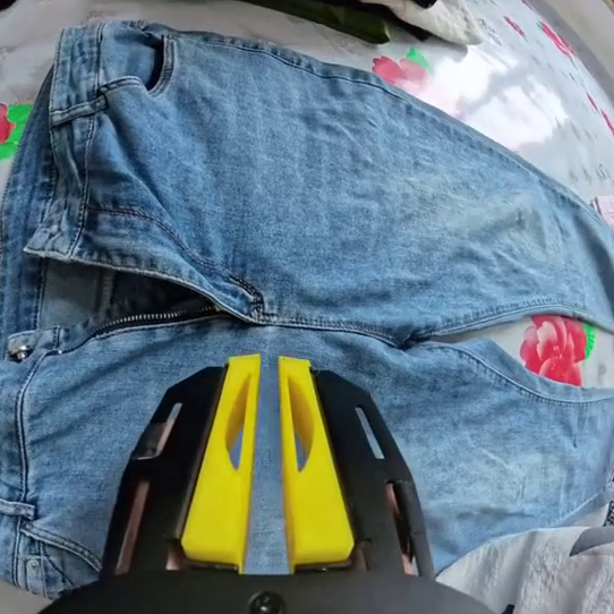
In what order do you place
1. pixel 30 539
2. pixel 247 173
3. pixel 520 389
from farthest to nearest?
pixel 520 389 → pixel 247 173 → pixel 30 539

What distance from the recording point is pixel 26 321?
191mm

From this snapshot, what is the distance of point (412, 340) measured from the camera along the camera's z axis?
30.3cm

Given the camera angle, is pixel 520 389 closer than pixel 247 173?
No

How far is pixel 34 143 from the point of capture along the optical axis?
200mm

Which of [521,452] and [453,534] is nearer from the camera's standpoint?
[453,534]

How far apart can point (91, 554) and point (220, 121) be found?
38.9 cm

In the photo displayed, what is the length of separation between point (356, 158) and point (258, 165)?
11.4cm

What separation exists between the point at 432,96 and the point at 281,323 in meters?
0.423

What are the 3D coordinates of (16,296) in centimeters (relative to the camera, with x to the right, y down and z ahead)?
(-23.1, -1.9, 19.0)

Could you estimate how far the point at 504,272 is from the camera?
395 millimetres

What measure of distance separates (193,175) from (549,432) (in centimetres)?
57.7

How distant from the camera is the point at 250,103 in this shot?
30.2cm

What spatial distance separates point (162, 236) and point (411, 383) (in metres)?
0.246

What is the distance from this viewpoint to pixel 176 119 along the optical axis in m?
0.252

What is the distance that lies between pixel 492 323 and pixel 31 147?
1.736 ft

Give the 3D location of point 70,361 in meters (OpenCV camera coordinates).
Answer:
(-0.171, 0.034, 0.188)

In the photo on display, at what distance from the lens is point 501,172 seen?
436mm

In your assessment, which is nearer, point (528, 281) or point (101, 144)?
point (101, 144)

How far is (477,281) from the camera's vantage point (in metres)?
0.372

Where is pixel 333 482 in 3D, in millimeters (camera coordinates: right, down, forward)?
(7, 43, 71)

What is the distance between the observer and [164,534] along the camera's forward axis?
5.2 centimetres

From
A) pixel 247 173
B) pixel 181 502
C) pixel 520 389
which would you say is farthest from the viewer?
pixel 520 389
